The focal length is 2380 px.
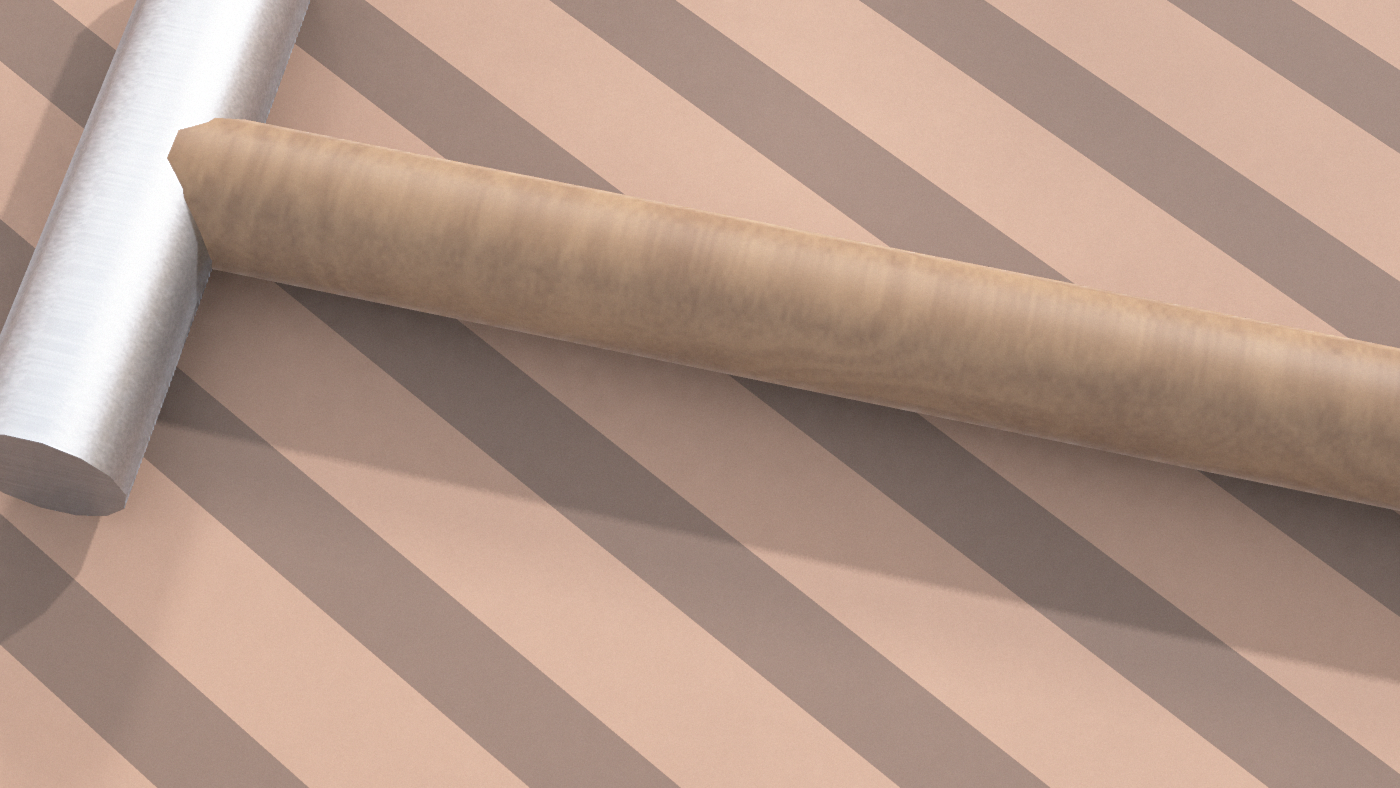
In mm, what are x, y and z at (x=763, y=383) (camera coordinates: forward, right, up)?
(388, 10, 2)

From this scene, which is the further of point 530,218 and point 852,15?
point 852,15

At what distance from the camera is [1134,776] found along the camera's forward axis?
359 millimetres

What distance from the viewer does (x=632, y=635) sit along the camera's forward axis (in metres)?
0.37

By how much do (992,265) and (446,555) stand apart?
0.341 feet

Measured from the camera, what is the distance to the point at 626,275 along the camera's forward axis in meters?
0.37

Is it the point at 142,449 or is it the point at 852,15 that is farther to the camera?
the point at 852,15

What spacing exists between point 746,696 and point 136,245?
11.7 cm

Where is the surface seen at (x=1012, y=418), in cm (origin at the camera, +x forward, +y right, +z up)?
(37.0, 4.9, -0.4)

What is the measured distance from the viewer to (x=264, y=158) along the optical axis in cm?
37.6

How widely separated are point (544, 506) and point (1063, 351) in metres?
0.09

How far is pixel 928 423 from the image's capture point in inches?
15.18

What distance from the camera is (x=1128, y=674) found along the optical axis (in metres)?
0.37

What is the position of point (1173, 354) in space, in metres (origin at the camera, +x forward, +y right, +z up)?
(0.363, 0.072, 0.006)

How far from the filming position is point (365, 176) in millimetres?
375

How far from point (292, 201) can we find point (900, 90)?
4.32 inches

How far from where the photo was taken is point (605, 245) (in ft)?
1.21

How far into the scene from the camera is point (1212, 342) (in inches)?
14.34

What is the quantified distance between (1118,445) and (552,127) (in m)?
0.11
